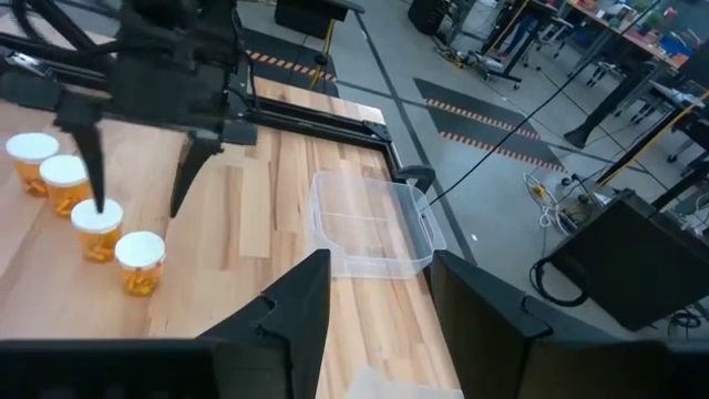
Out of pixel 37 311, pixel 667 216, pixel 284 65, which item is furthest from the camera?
pixel 284 65

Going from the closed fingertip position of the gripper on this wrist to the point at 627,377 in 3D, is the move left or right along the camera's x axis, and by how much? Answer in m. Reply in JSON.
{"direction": "right", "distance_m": 0.022}

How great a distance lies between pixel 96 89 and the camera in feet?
1.948

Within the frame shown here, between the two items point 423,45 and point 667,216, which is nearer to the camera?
point 667,216

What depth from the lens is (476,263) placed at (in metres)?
1.987

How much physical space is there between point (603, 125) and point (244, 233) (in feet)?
16.557

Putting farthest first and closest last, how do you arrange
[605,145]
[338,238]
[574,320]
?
[605,145], [338,238], [574,320]

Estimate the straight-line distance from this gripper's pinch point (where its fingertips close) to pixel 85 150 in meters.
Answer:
0.283

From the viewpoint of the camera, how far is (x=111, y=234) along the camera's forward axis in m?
0.388

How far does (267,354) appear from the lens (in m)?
0.049

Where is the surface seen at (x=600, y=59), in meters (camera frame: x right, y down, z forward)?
(3.754, -2.148, 5.360)

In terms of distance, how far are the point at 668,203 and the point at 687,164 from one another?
286.4cm

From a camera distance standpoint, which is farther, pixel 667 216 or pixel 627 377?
pixel 667 216

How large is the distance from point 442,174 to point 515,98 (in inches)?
96.61

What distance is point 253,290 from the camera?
1.498ft

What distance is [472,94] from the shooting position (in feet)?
12.327

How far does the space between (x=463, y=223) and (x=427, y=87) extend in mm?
1749

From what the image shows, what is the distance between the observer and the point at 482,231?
2.213m

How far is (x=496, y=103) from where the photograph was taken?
3.871m

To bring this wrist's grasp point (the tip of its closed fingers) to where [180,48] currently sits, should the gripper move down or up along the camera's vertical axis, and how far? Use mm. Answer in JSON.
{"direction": "up", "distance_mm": 135}

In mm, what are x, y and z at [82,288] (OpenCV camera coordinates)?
(-291, 94, 383)

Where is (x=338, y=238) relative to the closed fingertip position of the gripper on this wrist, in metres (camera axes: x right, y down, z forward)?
(-0.033, 0.041, 0.463)

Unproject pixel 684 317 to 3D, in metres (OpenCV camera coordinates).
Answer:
(2.091, 0.730, 2.241)

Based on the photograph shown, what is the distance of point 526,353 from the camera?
0.199 ft

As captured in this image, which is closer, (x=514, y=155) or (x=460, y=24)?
(x=514, y=155)

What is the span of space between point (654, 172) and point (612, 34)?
2430mm

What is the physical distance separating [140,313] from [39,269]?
0.114 meters
